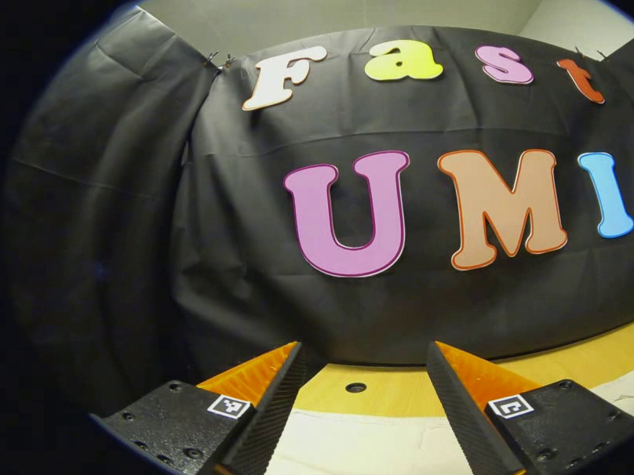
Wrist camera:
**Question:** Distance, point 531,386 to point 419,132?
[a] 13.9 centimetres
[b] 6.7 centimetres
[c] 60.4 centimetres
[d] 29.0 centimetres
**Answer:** c

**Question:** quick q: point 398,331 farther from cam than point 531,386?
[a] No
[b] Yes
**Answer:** b

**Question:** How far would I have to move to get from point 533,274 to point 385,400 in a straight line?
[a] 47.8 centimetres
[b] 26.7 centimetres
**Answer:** a

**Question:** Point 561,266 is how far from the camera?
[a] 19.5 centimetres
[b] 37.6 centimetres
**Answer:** b

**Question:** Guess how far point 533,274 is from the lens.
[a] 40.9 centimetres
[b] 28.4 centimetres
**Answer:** a

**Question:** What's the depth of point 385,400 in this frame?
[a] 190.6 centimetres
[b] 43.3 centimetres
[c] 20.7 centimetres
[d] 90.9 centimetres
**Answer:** b

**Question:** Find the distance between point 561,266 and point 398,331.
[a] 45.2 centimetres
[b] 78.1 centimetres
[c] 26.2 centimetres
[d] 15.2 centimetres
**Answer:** a

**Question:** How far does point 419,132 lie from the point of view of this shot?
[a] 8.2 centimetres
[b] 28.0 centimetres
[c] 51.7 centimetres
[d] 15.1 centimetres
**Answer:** c

